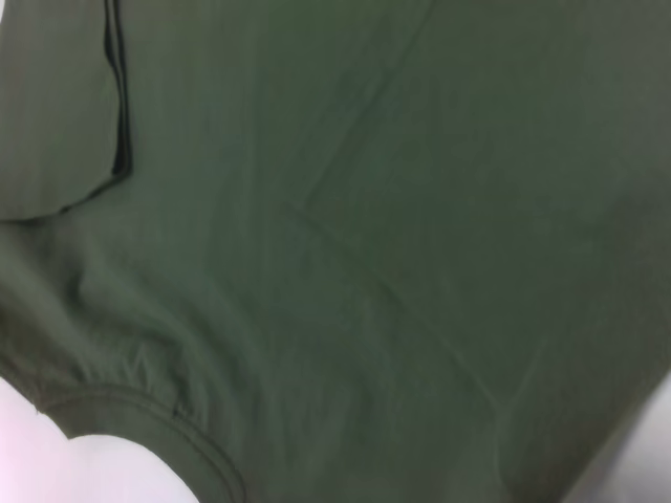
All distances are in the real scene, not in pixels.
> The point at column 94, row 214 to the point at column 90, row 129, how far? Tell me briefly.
~5.0 cm
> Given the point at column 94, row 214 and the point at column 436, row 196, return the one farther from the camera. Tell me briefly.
It would be the point at column 94, row 214.
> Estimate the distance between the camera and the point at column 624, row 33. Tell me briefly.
I'd estimate 19.0 cm.
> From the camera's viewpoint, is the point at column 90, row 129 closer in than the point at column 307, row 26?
nope
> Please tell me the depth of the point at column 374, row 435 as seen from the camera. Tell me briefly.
24.3 cm or so.
